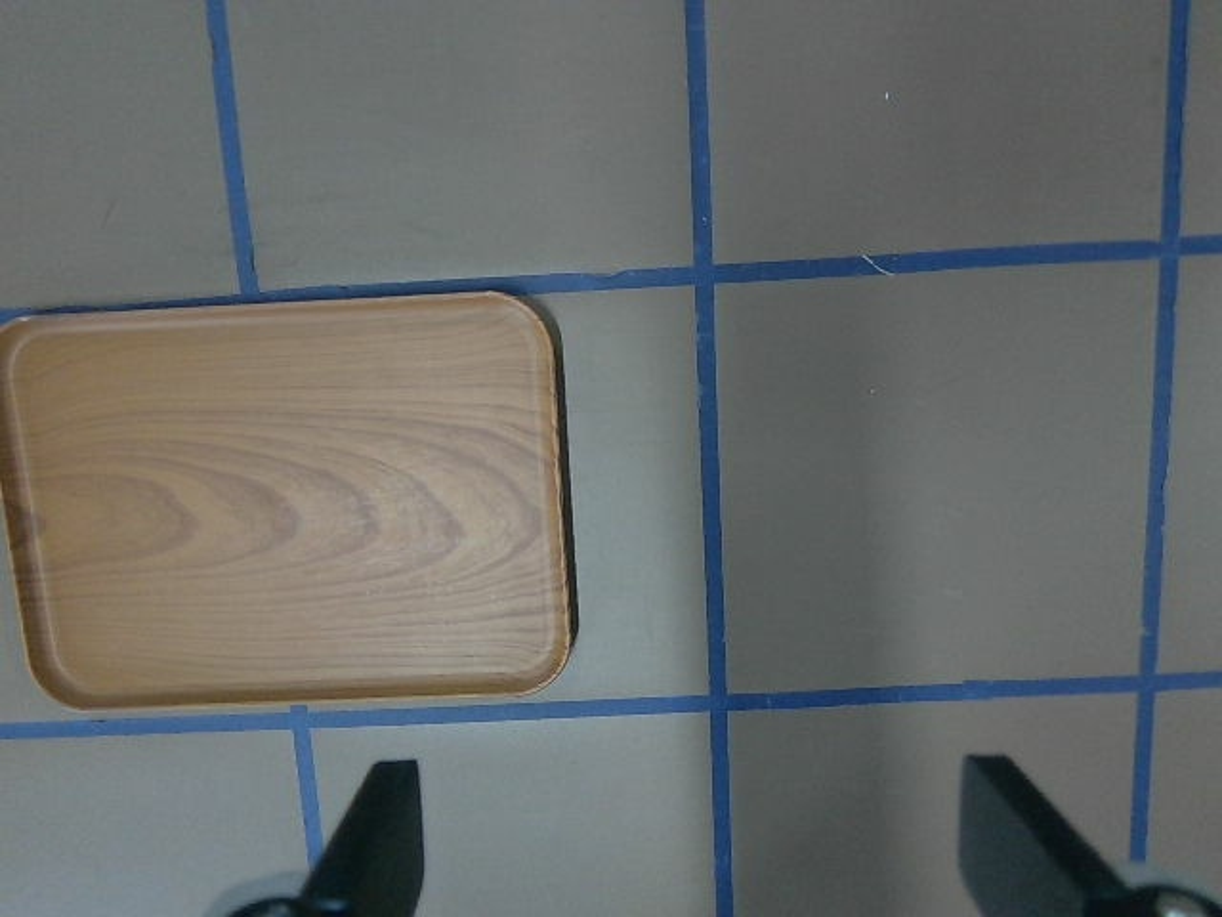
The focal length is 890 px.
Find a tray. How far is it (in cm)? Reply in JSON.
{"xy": [277, 497], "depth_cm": 49.2}
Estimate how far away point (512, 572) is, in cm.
49.7
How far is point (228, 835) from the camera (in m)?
0.528
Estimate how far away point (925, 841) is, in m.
0.521
